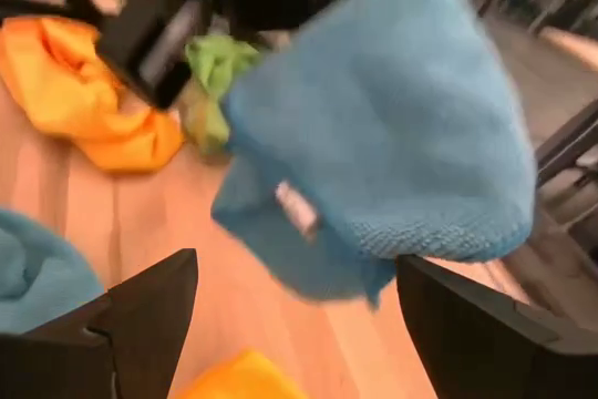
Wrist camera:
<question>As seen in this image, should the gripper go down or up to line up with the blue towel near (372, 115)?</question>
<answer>up</answer>
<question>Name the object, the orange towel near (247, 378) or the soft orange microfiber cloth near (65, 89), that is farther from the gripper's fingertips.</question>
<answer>the soft orange microfiber cloth</answer>
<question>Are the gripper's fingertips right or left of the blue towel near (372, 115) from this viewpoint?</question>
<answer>left</answer>
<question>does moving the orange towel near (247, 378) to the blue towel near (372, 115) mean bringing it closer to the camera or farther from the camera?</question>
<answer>closer</answer>
